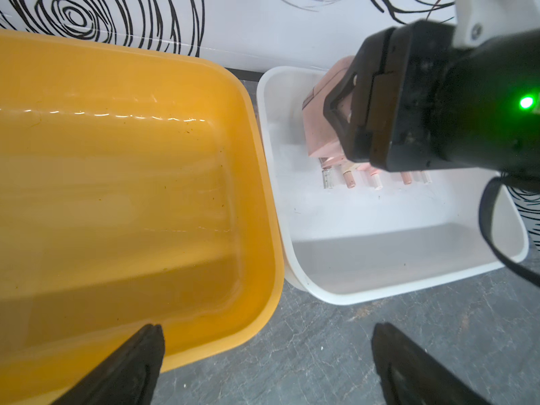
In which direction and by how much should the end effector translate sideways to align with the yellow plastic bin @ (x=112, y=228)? 14.7 cm left, roughly.
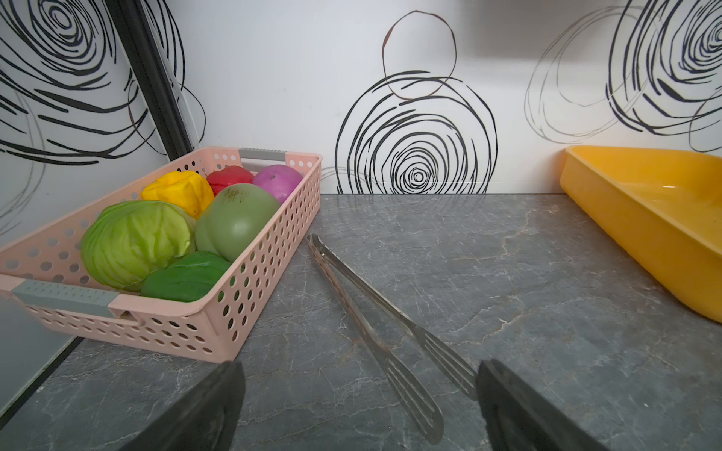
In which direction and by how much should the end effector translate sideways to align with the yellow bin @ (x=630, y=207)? 34.8 cm right, roughly.
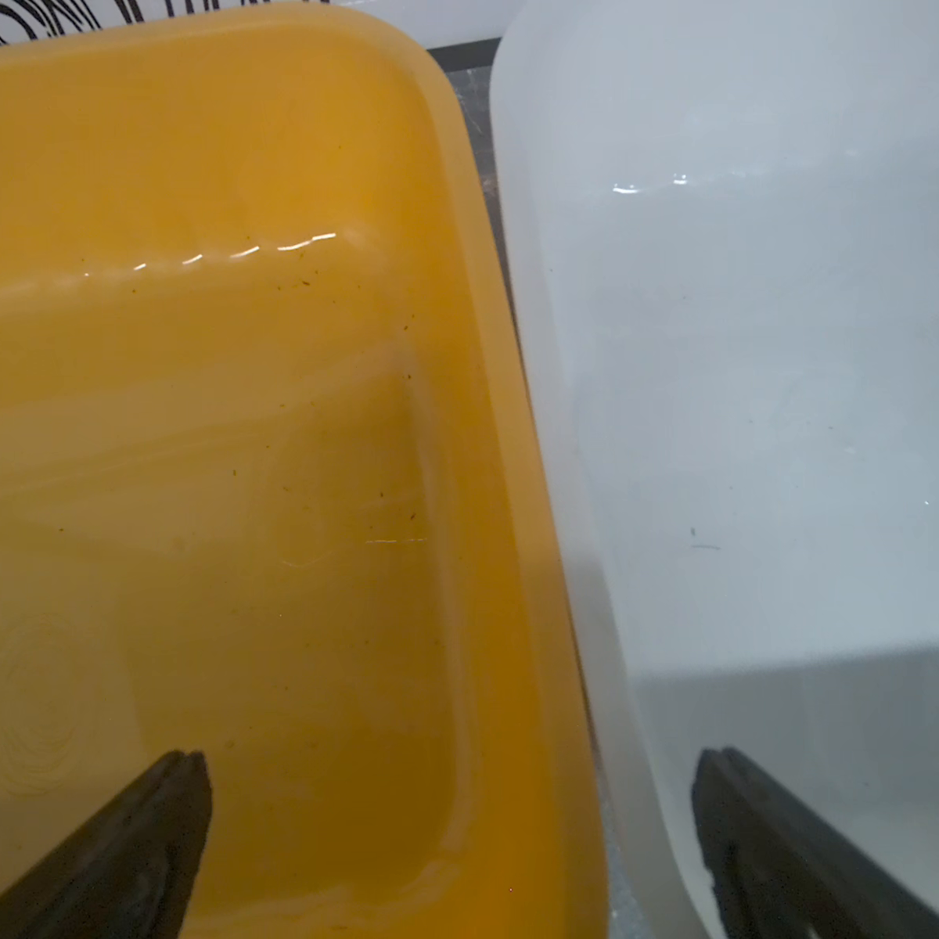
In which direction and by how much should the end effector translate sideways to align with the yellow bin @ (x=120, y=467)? 11.4 cm left, roughly.
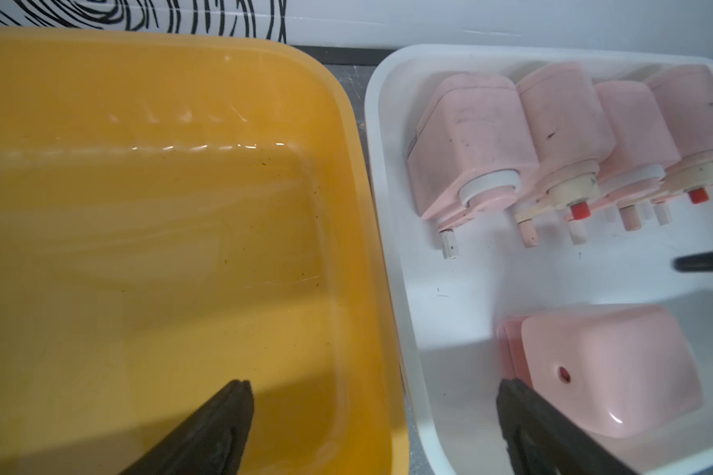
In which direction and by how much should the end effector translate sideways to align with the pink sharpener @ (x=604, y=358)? 11.4 cm right, roughly.
